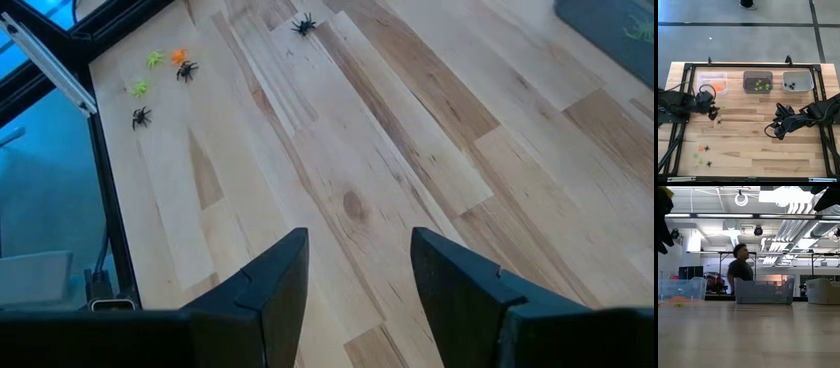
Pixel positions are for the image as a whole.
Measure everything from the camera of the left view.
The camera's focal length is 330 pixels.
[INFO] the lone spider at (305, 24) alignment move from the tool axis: left: 2 in and up: 4 in
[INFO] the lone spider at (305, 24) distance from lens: 16 in
